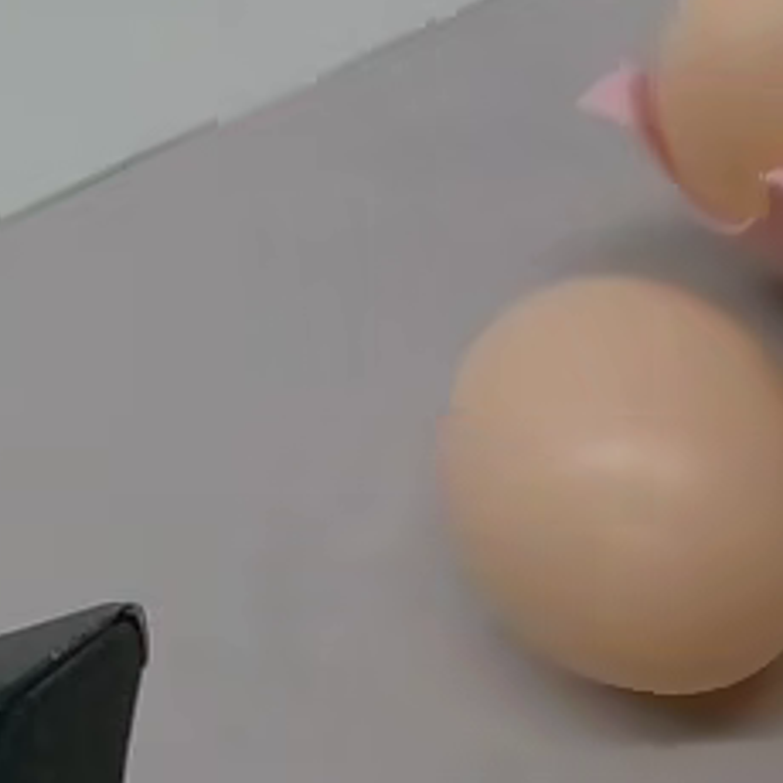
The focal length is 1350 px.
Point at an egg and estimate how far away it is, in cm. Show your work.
Pixel: (634, 474)
Endpoints: (640, 280), (640, 689)
Size in pixels = 689 - 280 = 409 px
True size ≈ 4.2 cm
Distance from the camera = focal length * true size / size in pixels = 1350 * 4.2 / 409 = 13.9 cm
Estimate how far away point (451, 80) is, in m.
0.244
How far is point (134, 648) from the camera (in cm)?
9.9
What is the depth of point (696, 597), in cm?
12.7
